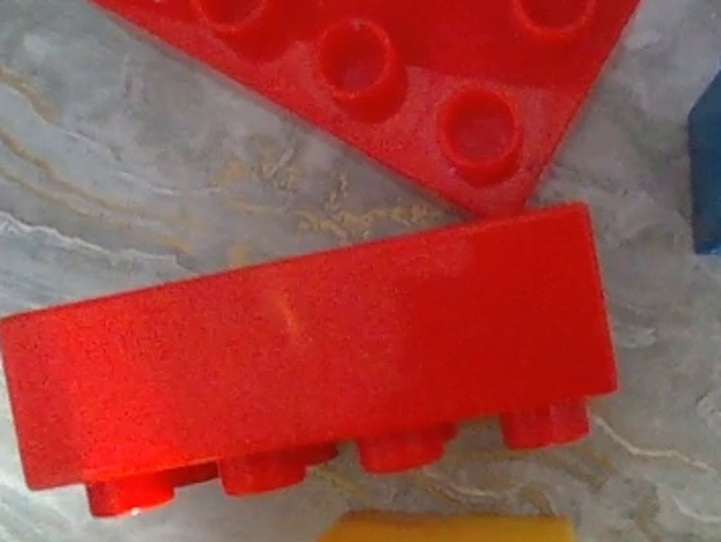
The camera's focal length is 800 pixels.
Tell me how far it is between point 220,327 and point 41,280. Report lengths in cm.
5.2
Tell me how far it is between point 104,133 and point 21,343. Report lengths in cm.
4.4
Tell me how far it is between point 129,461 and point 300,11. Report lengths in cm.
5.3
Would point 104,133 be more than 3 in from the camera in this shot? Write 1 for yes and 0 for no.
1
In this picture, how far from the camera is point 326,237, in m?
0.114
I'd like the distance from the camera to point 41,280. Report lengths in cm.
12.3
